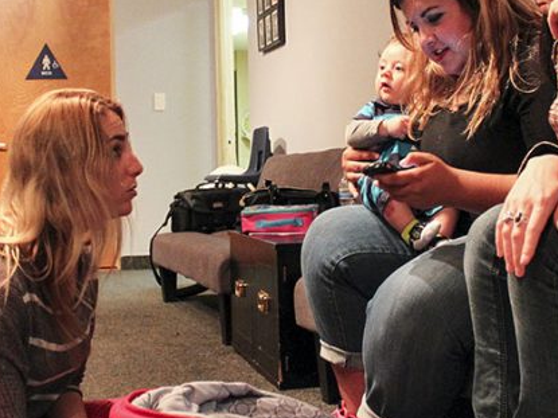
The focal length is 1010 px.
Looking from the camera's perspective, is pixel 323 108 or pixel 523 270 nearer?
pixel 523 270

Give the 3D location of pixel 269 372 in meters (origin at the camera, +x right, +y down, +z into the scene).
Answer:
(-0.03, 0.52, 3.18)

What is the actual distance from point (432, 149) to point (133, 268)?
5.41 meters

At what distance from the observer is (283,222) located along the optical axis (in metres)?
3.28

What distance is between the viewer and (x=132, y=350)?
3.77m

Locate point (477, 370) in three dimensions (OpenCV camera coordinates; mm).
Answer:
(300, 243, 1521)

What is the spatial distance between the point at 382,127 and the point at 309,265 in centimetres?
34

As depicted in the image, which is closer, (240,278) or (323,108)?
(240,278)

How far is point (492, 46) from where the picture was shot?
1.96 meters

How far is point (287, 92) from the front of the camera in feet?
18.5

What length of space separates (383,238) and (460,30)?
0.46 meters

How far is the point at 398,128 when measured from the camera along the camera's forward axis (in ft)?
7.01

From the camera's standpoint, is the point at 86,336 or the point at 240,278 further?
the point at 240,278

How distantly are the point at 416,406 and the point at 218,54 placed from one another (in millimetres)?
5754

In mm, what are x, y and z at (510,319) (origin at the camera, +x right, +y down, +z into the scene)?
(340, 162, 1479)

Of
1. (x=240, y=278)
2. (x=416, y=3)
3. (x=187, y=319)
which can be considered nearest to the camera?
(x=416, y=3)

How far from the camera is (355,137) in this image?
7.40 ft

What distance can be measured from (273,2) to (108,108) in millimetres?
3883

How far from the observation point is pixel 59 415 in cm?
192

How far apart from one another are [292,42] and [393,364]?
389cm

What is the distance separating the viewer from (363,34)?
4243 millimetres

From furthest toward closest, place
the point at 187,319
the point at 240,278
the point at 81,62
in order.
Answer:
the point at 81,62 → the point at 187,319 → the point at 240,278

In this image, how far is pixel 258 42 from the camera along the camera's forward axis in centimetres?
624
